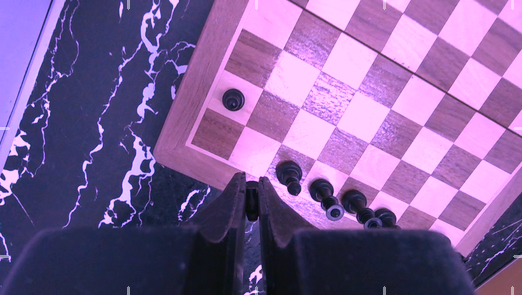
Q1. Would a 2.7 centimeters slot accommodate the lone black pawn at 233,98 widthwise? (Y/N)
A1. Y.

